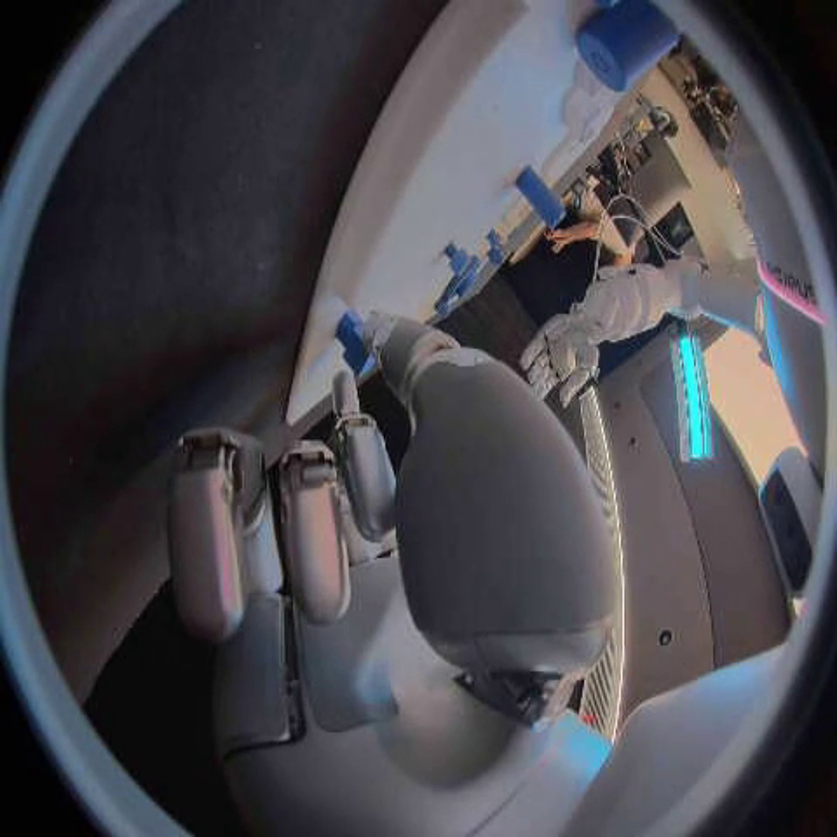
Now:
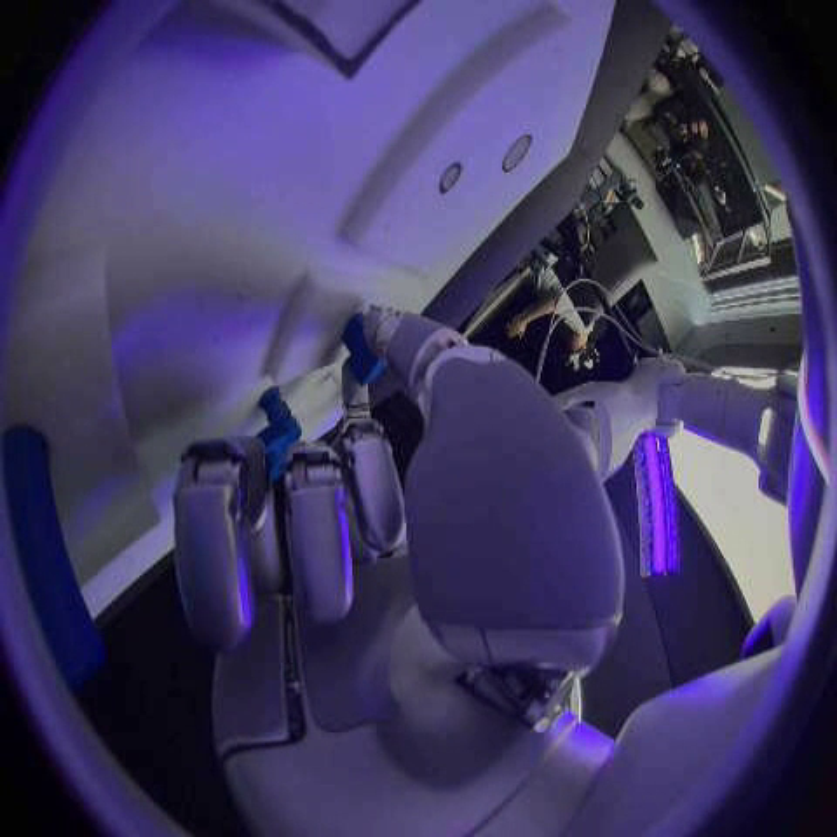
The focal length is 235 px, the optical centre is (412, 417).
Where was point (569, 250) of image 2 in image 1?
[608, 174]
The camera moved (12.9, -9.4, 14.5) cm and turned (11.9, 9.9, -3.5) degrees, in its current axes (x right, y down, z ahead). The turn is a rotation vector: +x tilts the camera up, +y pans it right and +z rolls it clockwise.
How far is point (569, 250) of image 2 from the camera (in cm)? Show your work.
In image 1: (608, 174)
Lens distortion: too large to triangulate
Depth by eye ≈ 58.4 cm
